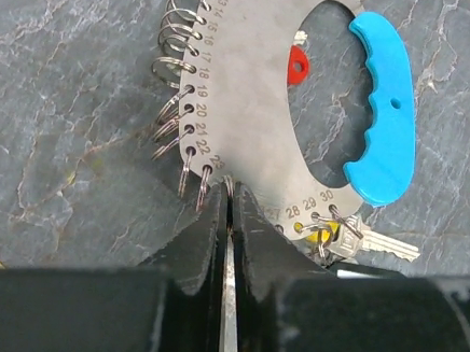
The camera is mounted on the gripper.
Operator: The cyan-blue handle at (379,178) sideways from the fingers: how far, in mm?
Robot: Right 68 mm
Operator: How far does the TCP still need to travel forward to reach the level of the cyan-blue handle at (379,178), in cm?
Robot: About 3.1 cm
